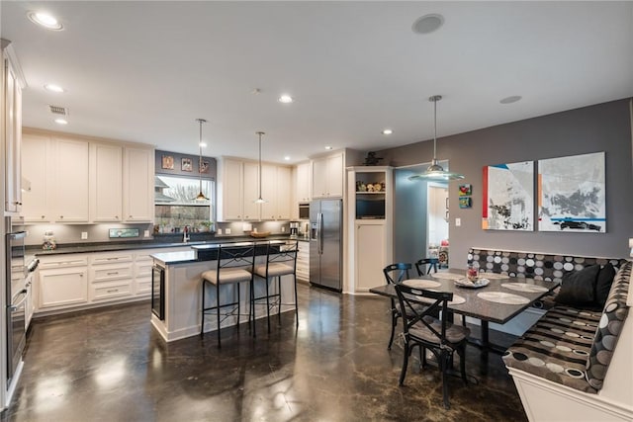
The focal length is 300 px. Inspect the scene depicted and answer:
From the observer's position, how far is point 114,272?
462 cm

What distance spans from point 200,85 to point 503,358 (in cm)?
333

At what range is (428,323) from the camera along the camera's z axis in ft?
8.91

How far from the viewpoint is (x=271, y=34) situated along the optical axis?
6.75ft

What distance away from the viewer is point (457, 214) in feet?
14.8

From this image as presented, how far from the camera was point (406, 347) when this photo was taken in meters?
2.56

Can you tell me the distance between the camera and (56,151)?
4438 mm

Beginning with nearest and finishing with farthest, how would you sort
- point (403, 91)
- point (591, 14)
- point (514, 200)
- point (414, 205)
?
point (591, 14) < point (403, 91) < point (514, 200) < point (414, 205)

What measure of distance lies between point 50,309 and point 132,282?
3.28ft

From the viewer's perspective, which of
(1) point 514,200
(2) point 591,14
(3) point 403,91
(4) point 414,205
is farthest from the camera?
(4) point 414,205

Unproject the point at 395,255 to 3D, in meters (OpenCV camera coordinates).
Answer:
(1.44, 0.81, 5.46)

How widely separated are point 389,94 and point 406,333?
232cm

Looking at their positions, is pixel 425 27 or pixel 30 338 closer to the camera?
pixel 425 27

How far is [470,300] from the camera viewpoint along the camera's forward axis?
248 centimetres

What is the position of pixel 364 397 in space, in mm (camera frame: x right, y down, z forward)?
(379, 1475, 2355)

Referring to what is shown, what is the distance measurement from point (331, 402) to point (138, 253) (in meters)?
4.03

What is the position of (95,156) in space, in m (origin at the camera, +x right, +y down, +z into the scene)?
(-3.54, -0.87, 4.77)

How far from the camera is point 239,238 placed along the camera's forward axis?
6.57m

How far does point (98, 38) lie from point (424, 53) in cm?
238

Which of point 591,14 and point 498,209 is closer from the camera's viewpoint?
point 591,14

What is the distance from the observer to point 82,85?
2.87m

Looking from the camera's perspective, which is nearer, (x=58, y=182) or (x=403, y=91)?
(x=403, y=91)

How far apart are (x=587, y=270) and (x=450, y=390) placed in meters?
1.96
